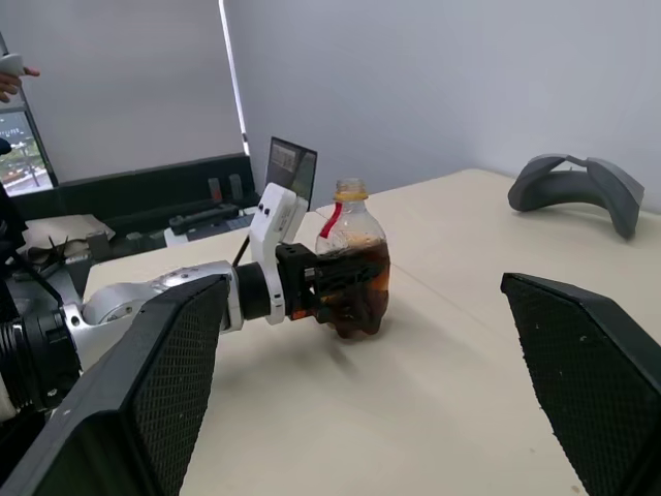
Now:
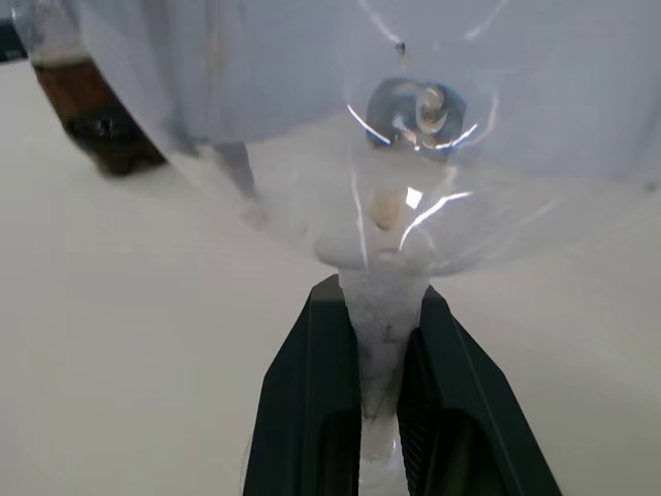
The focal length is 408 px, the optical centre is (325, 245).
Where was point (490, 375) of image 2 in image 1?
on the gripper
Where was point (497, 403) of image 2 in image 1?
on the gripper
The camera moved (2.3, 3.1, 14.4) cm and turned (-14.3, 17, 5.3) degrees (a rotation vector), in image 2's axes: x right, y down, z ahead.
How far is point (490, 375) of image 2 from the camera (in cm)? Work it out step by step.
Match in image 1: it moves with the camera, so can't triangulate
Depth ≈ 6.4 cm
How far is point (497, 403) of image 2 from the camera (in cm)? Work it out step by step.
Match in image 1: it moves with the camera, so can't triangulate
Depth ≈ 6.1 cm
